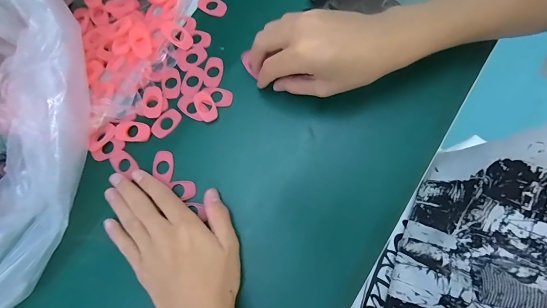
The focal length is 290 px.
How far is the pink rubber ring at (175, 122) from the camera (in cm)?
29.4
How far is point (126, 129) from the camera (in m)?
0.29
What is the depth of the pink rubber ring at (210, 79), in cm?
30.4
